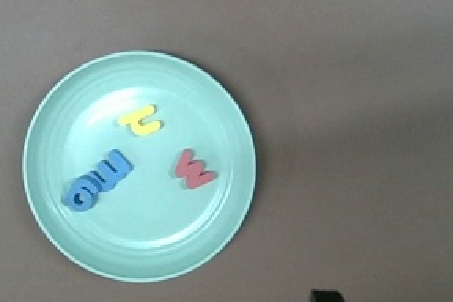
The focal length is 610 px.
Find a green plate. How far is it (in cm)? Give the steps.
Location: (142, 200)
Edges: (24, 166), (255, 166)
Apparent size = 255 - 24 = 231 px
True size ~ 19.9 cm
Distance from the camera = focal length * true size / apparent size = 610 * 19.9 / 231 = 52.5 cm
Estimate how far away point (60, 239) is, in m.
0.532
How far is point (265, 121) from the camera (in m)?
0.541
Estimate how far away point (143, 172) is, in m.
0.543
